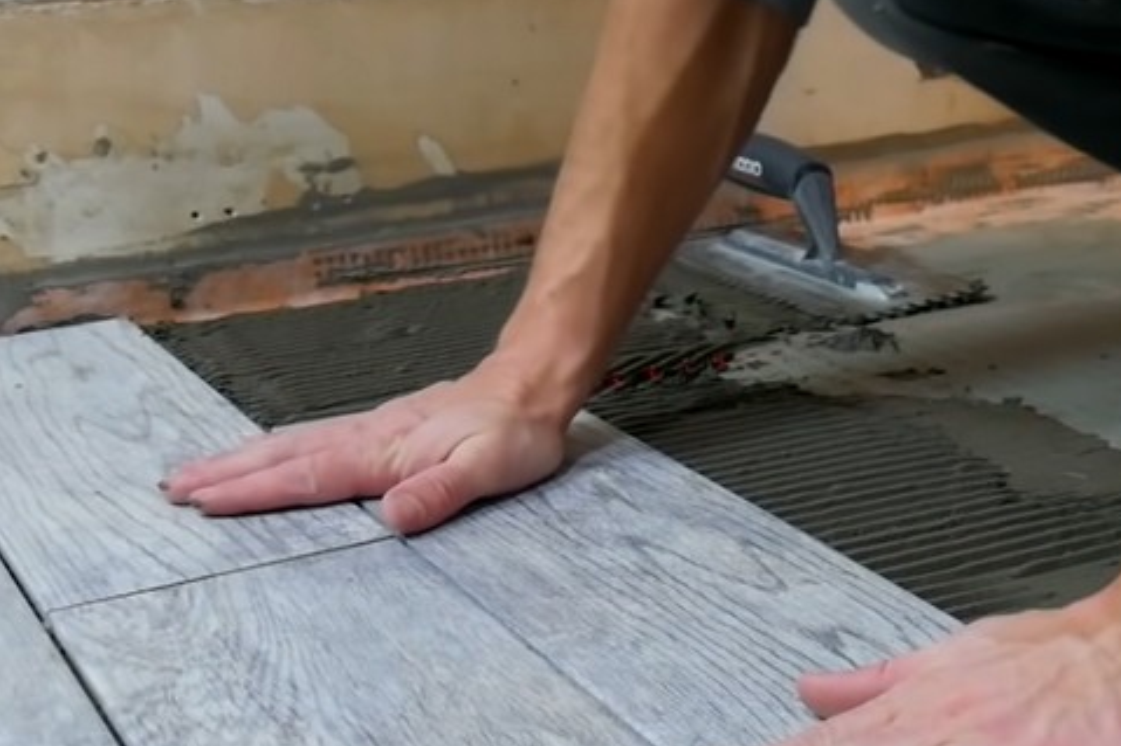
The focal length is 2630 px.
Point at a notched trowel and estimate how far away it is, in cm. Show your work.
Position in the image: (817, 249)
Edges: (729, 181), (974, 302)
Size in the image = √((974 - 729)² + (302 - 181)²) = 273 px
Real size ≈ 16.0 cm
Distance = focal length · real size / size in the image = 2630 · 16.0 / 273 = 154.1 cm
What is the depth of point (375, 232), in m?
1.559
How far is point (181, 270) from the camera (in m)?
1.495
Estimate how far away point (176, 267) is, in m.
1.495
